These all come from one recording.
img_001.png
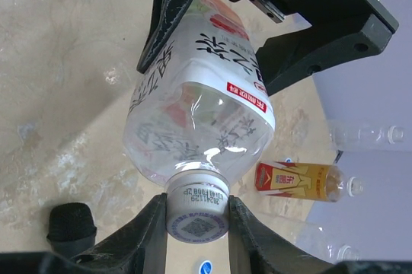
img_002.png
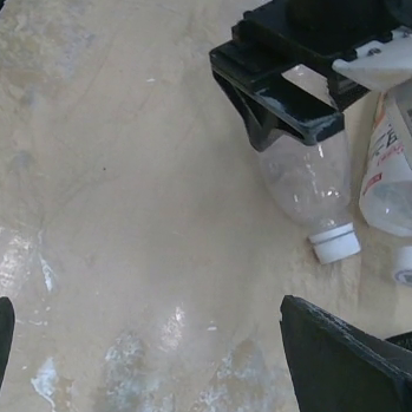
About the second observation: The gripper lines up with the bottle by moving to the right.
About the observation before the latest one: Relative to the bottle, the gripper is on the left.
